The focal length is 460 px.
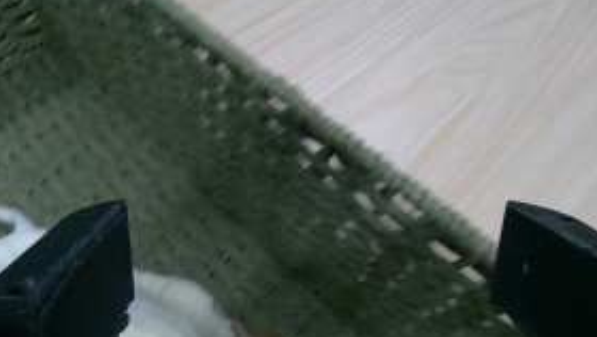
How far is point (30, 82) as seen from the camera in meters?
0.282

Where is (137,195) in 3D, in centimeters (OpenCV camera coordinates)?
(-8.9, 1.5, 25.0)

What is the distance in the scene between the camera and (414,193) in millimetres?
131

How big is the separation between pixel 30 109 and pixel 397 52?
0.784 ft

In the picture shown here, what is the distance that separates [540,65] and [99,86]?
0.959ft

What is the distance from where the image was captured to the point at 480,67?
1.070ft

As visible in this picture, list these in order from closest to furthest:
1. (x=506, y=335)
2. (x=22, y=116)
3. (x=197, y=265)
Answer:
1. (x=506, y=335)
2. (x=197, y=265)
3. (x=22, y=116)

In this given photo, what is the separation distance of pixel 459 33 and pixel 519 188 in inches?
4.93

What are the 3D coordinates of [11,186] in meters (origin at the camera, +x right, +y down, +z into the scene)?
(-0.159, 0.010, 0.247)

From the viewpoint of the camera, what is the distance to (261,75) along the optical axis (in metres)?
0.148

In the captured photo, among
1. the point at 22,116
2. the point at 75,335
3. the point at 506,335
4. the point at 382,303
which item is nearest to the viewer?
the point at 75,335

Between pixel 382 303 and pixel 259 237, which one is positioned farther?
pixel 259 237

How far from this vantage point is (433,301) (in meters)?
0.155

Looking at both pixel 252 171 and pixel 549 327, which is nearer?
pixel 549 327

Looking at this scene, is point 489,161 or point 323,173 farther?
point 489,161

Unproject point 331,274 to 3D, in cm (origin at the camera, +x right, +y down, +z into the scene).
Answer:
(1.4, 4.6, 20.0)

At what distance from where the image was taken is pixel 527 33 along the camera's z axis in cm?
34.7

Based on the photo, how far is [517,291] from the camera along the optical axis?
0.298 feet

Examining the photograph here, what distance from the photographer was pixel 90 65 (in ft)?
0.854

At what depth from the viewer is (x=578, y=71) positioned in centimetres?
33.1

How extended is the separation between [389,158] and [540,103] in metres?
0.115

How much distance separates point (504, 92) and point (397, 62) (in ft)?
0.238

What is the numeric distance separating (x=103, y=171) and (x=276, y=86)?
15.2cm
